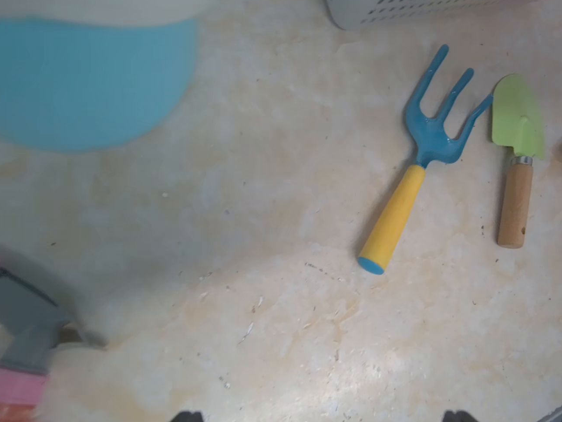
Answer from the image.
Tell me whether the blue fork is left or right of the end effector.
right
Tell me whether the yellow handle @ (375, 256) is left or right of the end effector.
right
Tell me whether the wooden handle @ (520, 173) is left or right of the end effector.
right
which way in the cam pic up or down so the jaws face the blue fork
up
